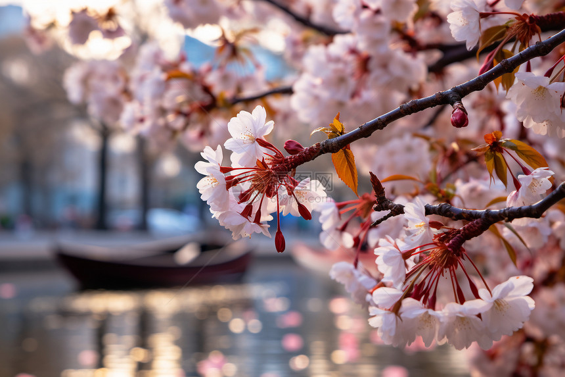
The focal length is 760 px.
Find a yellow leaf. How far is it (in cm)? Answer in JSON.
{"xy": [346, 168], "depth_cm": 51.8}
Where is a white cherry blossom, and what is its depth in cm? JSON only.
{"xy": [504, 306], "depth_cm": 52.1}
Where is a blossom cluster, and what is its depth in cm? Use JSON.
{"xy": [254, 181], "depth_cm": 51.0}
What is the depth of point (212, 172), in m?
0.49
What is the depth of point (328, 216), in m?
0.64
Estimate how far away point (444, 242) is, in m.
0.53
